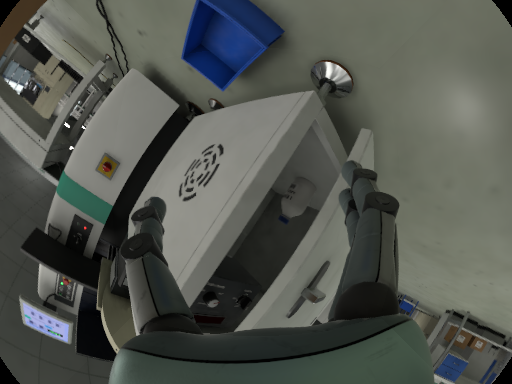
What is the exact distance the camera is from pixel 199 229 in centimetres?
23.1

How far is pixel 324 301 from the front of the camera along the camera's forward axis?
1.531 ft

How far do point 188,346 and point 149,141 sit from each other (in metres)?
0.833

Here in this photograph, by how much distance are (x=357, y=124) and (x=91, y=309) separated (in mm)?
2083

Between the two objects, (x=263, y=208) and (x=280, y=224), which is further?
(x=263, y=208)

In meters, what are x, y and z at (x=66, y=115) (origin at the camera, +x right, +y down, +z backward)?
(-1.188, -0.480, -0.630)

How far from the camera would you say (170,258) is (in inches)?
9.60

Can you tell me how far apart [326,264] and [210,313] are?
276 mm

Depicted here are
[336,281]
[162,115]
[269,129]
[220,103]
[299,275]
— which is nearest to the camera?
[299,275]

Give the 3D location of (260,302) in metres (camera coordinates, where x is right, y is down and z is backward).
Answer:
(0.005, 0.114, -0.165)

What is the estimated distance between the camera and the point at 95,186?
58.1 centimetres

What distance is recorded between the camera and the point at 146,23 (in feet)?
1.056

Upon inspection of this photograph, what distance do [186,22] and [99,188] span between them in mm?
717

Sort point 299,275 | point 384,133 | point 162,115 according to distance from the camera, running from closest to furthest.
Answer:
1. point 299,275
2. point 384,133
3. point 162,115

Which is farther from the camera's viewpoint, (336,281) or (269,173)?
(336,281)

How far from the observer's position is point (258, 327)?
16.1 cm

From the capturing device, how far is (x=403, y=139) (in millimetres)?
274

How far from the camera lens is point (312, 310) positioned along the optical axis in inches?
14.83

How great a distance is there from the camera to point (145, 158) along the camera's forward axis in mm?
808

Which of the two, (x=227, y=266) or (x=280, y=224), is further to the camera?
(x=280, y=224)

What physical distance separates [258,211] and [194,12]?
3.073 feet

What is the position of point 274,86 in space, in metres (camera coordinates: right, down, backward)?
(0.045, -0.257, -0.395)

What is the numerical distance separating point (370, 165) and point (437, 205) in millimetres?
362
